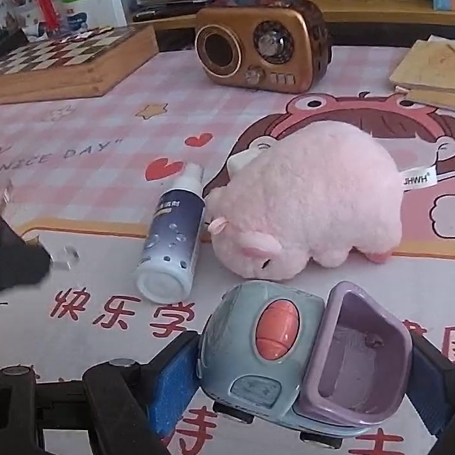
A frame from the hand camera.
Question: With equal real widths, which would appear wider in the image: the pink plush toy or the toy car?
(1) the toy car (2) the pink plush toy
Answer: (1) the toy car

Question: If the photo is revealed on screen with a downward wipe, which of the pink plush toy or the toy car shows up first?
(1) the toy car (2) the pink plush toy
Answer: (2) the pink plush toy

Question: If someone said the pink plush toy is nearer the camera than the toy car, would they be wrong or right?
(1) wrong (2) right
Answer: (1) wrong

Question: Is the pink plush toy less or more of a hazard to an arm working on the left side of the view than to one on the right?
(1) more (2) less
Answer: (2) less

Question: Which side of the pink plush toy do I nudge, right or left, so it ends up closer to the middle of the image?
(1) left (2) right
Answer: (2) right

